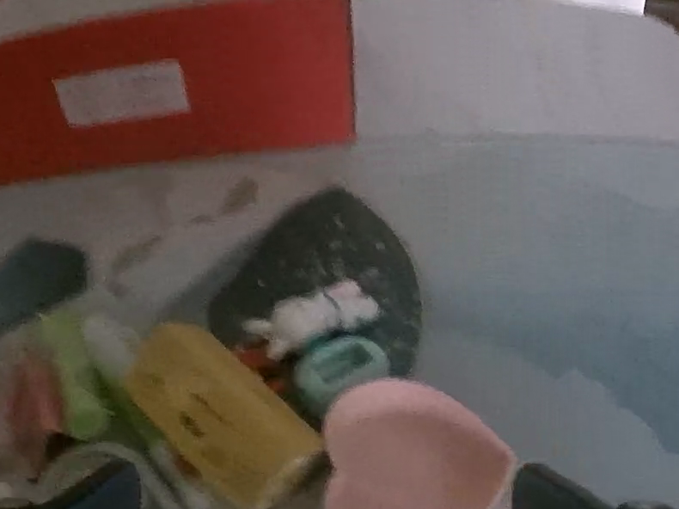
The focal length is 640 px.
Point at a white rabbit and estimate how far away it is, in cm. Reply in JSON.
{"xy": [341, 305], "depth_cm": 27.3}
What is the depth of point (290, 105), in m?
0.359
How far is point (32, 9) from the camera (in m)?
0.469
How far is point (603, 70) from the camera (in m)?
0.452
